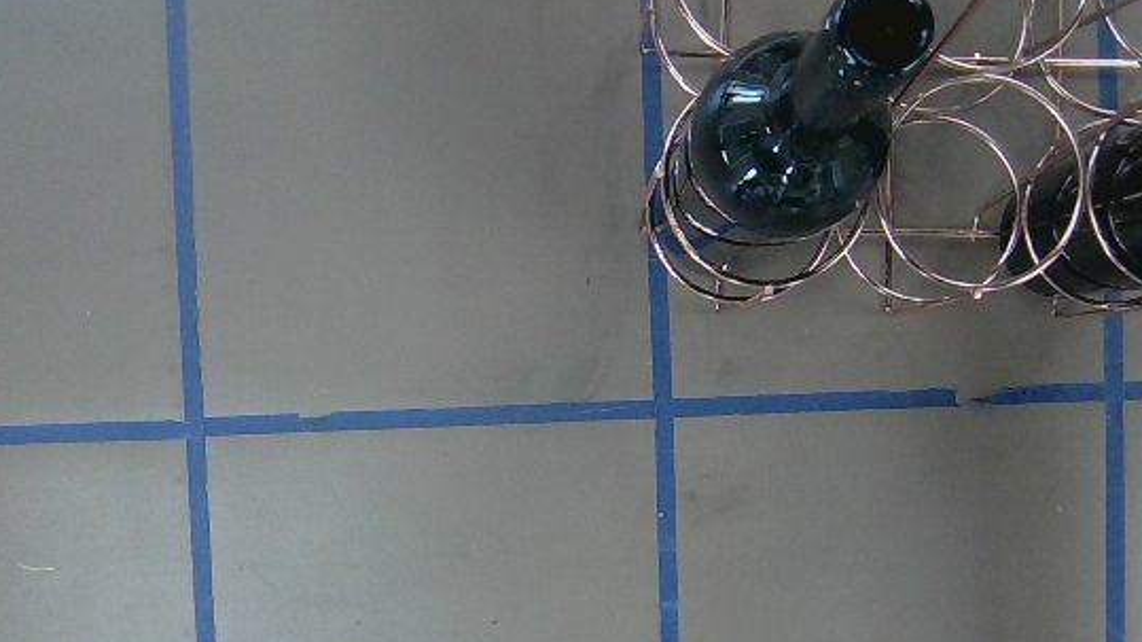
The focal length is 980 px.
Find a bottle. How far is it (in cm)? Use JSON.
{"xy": [787, 145], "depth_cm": 32.4}
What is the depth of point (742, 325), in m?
0.51
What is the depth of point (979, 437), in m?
0.51
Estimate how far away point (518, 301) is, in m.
0.51
